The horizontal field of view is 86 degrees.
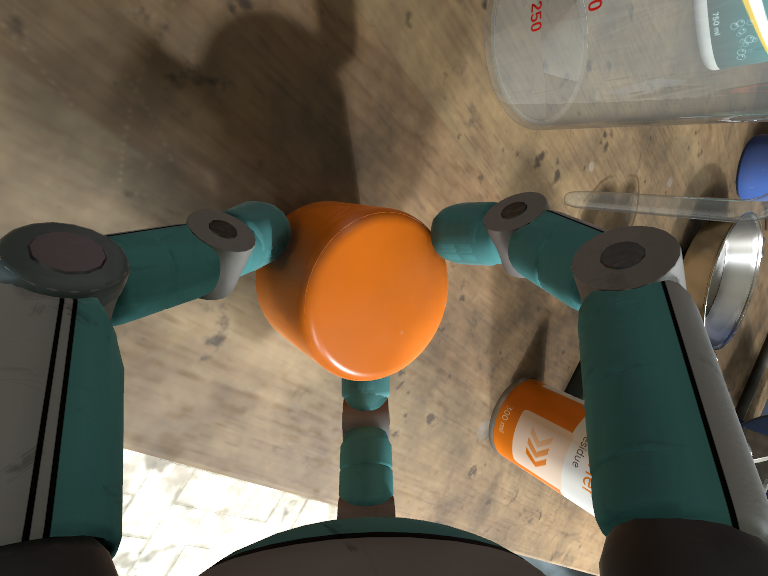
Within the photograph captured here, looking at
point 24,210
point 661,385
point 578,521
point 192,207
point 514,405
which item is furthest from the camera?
point 578,521

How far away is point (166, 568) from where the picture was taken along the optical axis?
1.104 meters

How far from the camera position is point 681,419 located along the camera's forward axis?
6.3 cm

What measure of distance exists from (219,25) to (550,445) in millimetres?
287

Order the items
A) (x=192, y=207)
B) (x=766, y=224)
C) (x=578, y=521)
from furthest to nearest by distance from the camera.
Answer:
(x=766, y=224) → (x=578, y=521) → (x=192, y=207)

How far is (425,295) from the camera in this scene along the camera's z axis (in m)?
0.157

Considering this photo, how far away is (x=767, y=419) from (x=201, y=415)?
0.709m

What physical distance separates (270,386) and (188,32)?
150 millimetres

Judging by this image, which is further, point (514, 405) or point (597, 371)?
point (514, 405)

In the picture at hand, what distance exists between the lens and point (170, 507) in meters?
1.078

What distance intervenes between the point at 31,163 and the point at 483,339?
0.248 metres

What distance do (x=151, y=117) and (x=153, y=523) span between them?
1237 mm

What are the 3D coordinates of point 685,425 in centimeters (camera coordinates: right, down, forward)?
(4.5, 2.1, 6.2)

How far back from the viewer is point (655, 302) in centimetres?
8.0

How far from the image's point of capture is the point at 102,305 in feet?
0.281

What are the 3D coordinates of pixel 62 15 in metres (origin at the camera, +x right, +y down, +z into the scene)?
(-0.102, -0.087, 0.131)

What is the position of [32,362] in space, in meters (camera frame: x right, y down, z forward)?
(-0.055, 0.012, 0.065)

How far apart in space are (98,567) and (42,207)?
0.130 meters

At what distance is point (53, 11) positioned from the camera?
0.130 m

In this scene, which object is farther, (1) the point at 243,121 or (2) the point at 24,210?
(1) the point at 243,121

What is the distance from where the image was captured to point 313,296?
0.130 meters

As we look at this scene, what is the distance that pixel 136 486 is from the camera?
1.018 m

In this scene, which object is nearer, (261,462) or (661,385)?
(661,385)
